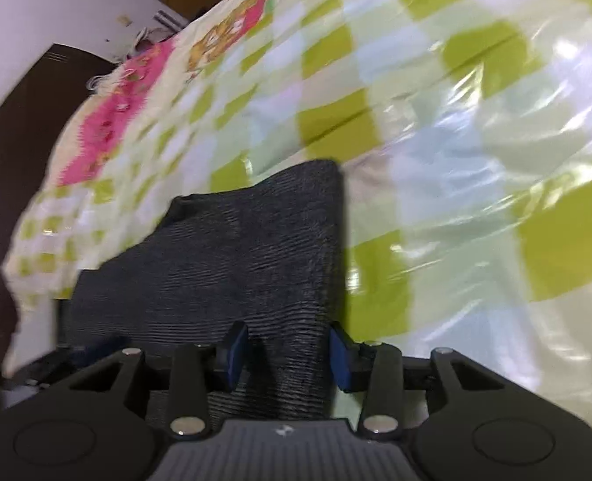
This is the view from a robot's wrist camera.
extra camera distance point (15,140) compared to point (525,305) - 79 cm.
larger camera distance point (309,293) or point (64,366) - Point (64,366).
point (60,16) depth from viewpoint - 116 cm.
